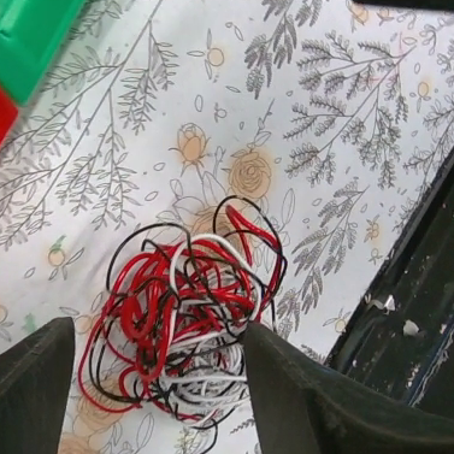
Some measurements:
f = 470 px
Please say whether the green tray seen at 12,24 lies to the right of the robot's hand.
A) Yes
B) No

B) No

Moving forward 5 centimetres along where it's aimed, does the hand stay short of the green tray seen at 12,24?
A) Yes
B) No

A) Yes

